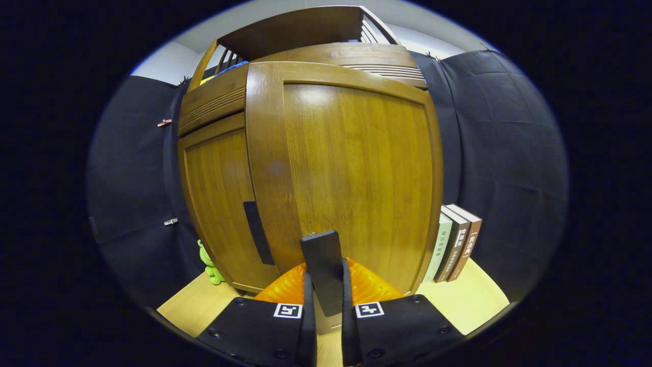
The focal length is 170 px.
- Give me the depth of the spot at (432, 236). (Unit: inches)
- Estimated at 10.2 inches.
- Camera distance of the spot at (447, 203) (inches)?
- That's 32.8 inches.
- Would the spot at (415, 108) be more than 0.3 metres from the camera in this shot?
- No.
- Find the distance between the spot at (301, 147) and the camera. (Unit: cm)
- Close to 13.5 centimetres.
